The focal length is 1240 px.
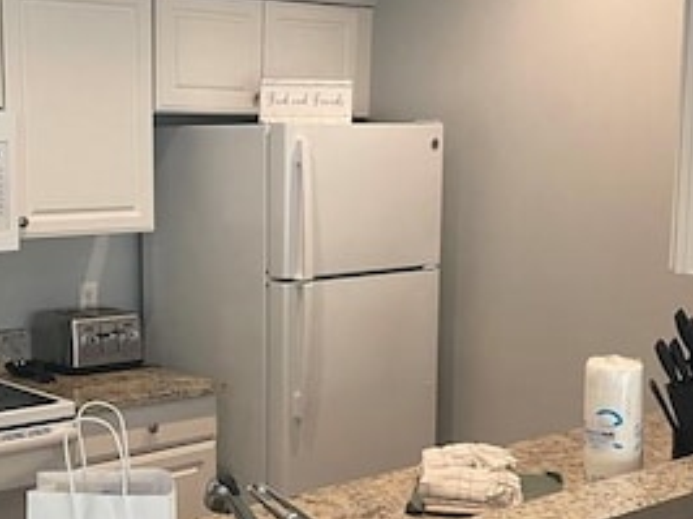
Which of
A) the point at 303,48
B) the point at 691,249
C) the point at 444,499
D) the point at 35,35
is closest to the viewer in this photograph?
the point at 444,499

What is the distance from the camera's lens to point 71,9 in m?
3.59

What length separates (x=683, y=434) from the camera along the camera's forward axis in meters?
2.58

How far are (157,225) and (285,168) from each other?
0.63 metres

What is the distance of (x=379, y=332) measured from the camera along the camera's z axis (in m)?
3.90

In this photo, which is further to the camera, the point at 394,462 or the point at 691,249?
the point at 394,462

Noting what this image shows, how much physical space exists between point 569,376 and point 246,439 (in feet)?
3.35

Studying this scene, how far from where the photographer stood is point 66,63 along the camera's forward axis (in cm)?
358

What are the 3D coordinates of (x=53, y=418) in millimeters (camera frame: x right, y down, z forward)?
(-801, 434, 3328)

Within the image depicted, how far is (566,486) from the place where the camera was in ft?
8.23

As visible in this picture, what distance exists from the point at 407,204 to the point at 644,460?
1414 mm

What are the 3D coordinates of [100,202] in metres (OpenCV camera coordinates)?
(-0.74, -0.17, 3.69)

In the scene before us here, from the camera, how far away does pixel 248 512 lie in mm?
1937

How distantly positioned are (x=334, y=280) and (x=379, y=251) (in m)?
0.19

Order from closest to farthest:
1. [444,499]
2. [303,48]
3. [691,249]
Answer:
[444,499]
[691,249]
[303,48]

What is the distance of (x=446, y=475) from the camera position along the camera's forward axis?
2230 mm

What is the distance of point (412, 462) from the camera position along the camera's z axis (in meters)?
4.02

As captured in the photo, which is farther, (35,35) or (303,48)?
(303,48)

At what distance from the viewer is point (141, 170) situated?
12.4 ft

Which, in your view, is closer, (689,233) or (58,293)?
(689,233)

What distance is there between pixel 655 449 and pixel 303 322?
3.89ft

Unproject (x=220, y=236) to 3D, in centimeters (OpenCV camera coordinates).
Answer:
(-39, -7, 386)

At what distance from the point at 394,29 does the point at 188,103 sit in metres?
0.87
